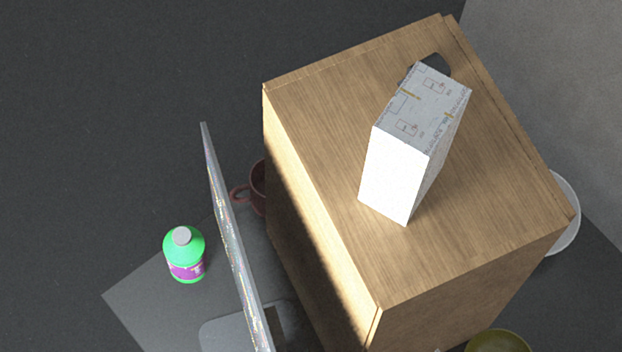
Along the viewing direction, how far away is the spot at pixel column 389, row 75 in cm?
122
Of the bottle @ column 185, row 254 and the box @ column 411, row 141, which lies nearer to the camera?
box
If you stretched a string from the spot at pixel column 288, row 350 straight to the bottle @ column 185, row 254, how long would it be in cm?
24
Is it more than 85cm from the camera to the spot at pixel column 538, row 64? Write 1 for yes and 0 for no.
1
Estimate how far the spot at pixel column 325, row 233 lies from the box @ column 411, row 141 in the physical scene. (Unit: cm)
27
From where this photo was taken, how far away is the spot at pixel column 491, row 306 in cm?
141
